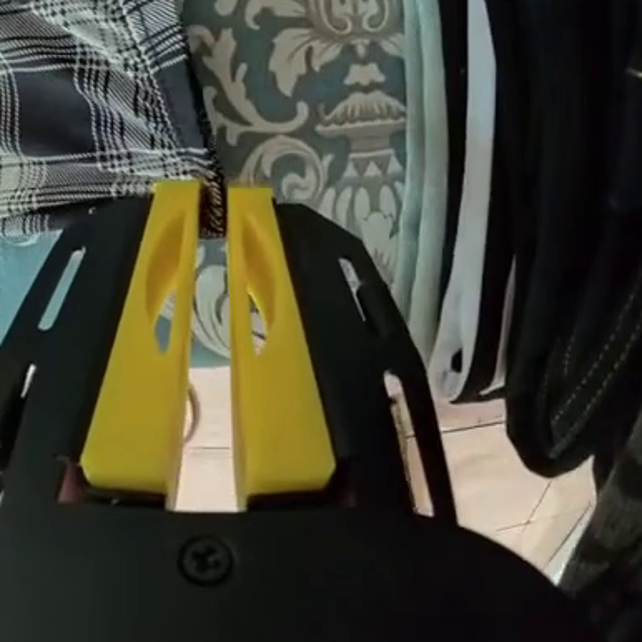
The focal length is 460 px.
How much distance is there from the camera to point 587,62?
8.3 cm

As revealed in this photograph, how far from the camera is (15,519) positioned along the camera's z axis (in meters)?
0.05

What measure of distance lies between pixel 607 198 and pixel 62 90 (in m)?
0.20

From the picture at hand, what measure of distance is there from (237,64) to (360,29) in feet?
0.18

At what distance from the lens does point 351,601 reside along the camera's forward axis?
2.05 inches

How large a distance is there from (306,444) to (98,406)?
0.105ft

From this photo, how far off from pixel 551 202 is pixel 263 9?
0.14m

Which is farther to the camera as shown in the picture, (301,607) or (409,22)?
(409,22)

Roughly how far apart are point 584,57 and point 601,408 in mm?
101

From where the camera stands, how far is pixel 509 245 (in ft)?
0.49

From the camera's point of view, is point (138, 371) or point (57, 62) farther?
point (57, 62)

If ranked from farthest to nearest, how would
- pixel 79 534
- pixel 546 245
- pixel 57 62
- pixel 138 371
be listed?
pixel 57 62 → pixel 546 245 → pixel 138 371 → pixel 79 534

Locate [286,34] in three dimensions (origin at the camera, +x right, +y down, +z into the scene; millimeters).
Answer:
(-10, -116, 167)

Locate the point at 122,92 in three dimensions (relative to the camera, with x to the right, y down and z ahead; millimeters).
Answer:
(-80, -92, 161)

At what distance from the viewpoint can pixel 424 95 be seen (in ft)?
0.52

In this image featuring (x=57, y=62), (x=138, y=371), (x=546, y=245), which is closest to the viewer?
(x=138, y=371)

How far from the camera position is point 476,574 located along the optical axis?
57mm

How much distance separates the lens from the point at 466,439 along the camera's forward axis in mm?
1295

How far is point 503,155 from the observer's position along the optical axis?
0.436 ft

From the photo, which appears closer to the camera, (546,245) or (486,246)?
(546,245)

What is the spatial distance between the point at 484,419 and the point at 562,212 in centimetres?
125.3

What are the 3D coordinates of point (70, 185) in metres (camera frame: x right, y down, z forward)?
(-0.115, -0.059, 0.186)

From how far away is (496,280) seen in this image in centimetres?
16.0
